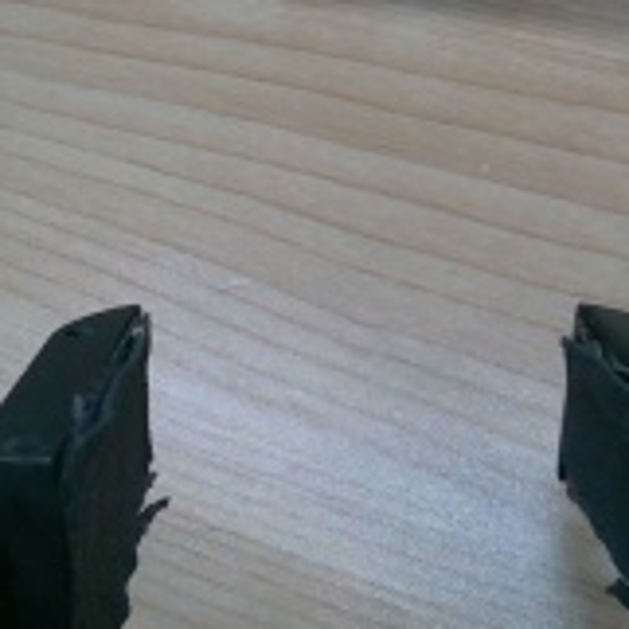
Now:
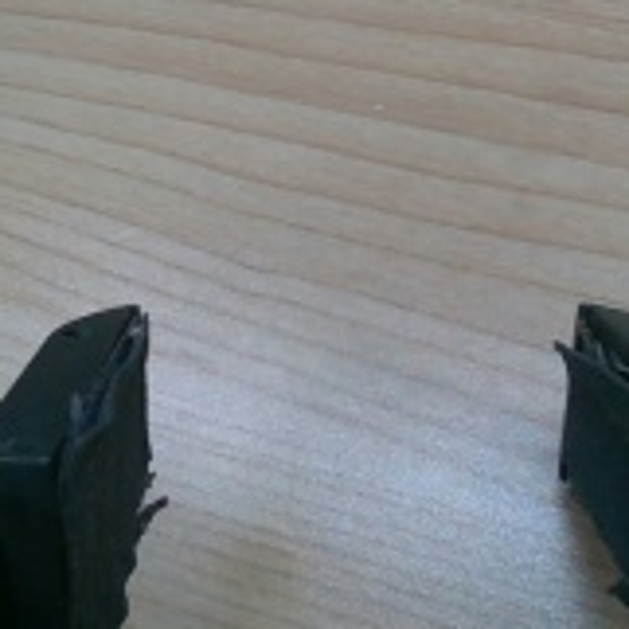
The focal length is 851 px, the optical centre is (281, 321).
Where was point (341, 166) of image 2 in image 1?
[447, 225]
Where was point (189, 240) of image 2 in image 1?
[296, 291]
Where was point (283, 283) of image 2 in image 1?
[391, 340]
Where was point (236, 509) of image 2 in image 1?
[347, 564]
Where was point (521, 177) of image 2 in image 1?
out of view
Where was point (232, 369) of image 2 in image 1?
[341, 423]
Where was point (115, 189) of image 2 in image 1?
[220, 236]
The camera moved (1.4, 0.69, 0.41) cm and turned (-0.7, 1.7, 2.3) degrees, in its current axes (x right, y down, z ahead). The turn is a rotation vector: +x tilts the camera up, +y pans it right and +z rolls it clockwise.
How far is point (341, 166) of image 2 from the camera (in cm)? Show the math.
Match in image 1: (447, 225)
Lens distortion: small
Without the rotation = (447, 225) rotated by (0.7, -1.7, -2.3) degrees = (417, 209)
Parallax in x = 417 - 341 = 76 px
Pixels from centre = 417 - 281 = 136 px
Depth = (focal length * move right - pixels from centre * move ahead) / parallax = (851 * 1.4 - 136 * 0.41) / 76 = (1191.4 - 55.76) / 76 = 1135.64 / 76 = 14.9 cm
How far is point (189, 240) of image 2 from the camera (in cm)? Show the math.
Match in image 1: (296, 291)
Lens distortion: small
Without the rotation = (296, 291) rotated by (0.7, -1.7, -2.3) degrees = (269, 281)
Parallax in x = 269 - 189 = 80 px
Pixels from centre = 269 - 281 = -12 px
Depth = (focal length * move right - pixels from centre * move ahead) / parallax = (851 * 1.4 - (-12) * 0.41) / 80 = (1191.4 - (-4.92)) / 80 = 1196.32 / 80 = 15.0 cm
